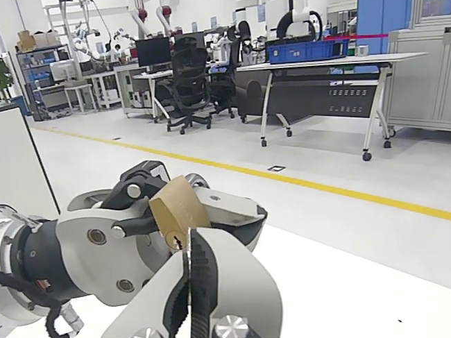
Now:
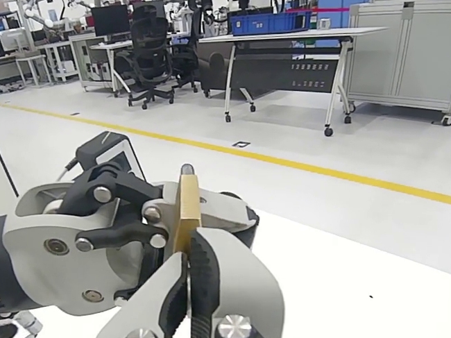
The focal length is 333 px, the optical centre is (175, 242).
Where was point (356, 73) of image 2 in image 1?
[396, 98]
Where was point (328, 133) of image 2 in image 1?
[366, 158]
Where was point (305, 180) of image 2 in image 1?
[342, 205]
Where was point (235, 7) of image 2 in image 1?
[273, 36]
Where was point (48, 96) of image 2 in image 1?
[93, 122]
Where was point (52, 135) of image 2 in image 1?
[95, 158]
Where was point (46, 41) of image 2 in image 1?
[92, 71]
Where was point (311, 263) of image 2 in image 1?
[334, 281]
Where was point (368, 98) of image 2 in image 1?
[409, 123]
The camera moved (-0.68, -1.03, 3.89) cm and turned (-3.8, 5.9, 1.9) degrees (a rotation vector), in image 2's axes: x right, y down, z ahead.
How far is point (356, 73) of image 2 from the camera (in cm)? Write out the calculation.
Same point in image 1: (396, 98)
Lens distortion: small
Corrected for the turn = (396, 98) rotated by (3.8, -5.9, -1.9) degrees = (351, 74)
Parallax in x = 351 − 356 = -5 px, too small to triangulate
Depth ≈ 292.3 cm
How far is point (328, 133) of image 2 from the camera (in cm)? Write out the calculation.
Same point in image 1: (366, 158)
Lens distortion: small
Corrected for the turn = (366, 158) rotated by (3.8, -5.9, -1.9) degrees = (323, 133)
Parallax in x = 323 − 328 = -5 px, too small to triangulate
Depth ≈ 269.3 cm
